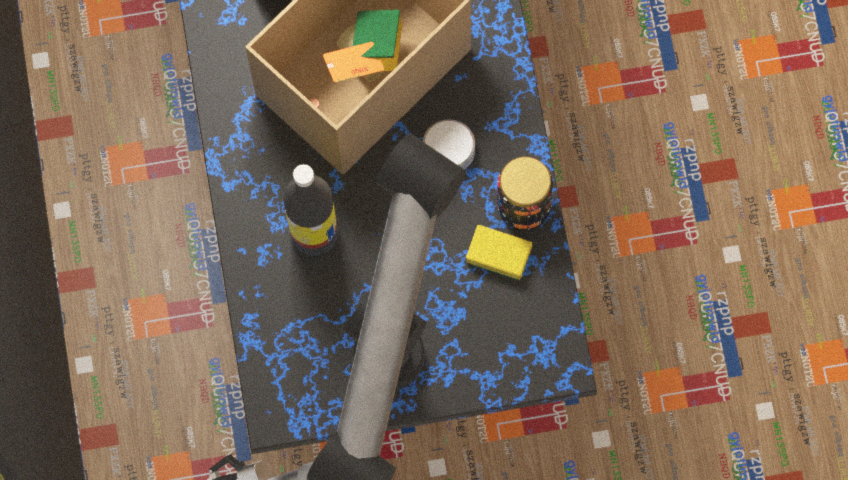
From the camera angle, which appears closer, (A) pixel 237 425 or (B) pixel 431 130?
(B) pixel 431 130

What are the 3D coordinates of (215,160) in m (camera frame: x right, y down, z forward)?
(-0.338, -0.129, 4.802)

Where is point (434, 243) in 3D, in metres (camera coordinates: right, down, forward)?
(0.017, 0.006, 4.754)

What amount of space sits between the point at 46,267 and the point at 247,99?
87.6 centimetres

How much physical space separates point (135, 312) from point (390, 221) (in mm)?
1676

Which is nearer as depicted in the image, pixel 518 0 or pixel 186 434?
pixel 518 0

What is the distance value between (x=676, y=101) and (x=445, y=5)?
3.747 ft

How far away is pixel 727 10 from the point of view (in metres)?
5.85

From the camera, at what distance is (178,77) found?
229.38 inches

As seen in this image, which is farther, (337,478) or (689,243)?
(689,243)

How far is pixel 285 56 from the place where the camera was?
15.735 feet

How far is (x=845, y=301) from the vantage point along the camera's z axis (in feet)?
18.59

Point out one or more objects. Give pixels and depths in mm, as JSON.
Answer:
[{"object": "can", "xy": [452, 141], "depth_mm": 4767}, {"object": "card", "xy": [351, 63], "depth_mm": 4708}]

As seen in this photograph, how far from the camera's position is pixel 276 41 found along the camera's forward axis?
4.71 m

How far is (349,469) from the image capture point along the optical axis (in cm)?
408.2

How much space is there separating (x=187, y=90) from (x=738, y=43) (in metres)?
1.09

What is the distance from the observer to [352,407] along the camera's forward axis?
161.21 inches

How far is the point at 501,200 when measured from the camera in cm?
467.4
